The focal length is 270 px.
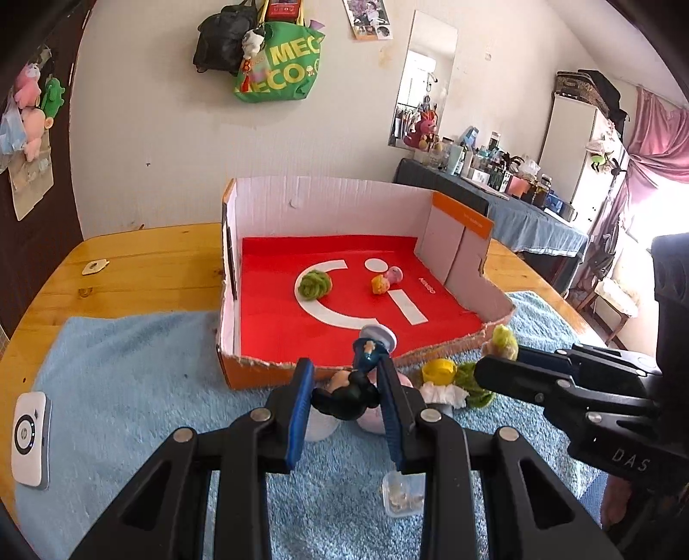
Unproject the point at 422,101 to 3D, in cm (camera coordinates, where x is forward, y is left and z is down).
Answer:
(107.9, -41.3, -106.4)

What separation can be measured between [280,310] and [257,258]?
0.351 feet

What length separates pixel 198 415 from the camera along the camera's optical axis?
0.16 metres

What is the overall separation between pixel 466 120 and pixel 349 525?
1.74 m

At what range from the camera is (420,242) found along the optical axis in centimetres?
39.4

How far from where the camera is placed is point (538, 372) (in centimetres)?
9.7

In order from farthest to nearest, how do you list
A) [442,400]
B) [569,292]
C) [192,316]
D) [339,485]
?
[569,292] → [192,316] → [442,400] → [339,485]

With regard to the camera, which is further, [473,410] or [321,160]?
[321,160]

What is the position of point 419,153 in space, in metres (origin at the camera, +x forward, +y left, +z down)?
(1.219, -0.396, -0.782)

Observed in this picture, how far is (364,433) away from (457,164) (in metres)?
1.30

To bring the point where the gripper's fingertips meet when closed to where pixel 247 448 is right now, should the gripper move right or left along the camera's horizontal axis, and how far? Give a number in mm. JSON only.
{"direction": "left", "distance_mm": 27}

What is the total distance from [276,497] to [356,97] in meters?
1.41

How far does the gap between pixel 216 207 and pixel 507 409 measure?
1.37m

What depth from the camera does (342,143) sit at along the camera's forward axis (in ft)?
3.76

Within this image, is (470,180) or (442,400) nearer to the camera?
(442,400)

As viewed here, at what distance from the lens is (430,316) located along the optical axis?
0.28 m

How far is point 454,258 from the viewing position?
0.33 m

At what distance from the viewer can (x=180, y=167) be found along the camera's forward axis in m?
0.96

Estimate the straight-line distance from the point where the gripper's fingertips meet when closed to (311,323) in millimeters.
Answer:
126

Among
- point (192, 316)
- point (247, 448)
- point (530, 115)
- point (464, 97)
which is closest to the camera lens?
point (247, 448)

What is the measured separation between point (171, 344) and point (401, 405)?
0.22 meters

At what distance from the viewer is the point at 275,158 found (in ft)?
3.62

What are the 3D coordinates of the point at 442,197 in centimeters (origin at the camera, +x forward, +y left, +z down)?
(33.2, -13.5, -14.1)

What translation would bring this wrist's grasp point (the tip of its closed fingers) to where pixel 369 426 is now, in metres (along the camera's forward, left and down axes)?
(0.036, -0.017, 0.053)

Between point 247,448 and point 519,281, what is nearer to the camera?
point 247,448

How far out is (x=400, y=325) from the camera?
267 mm

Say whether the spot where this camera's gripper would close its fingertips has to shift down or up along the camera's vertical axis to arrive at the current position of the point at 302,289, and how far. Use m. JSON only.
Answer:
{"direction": "up", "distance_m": 0.045}
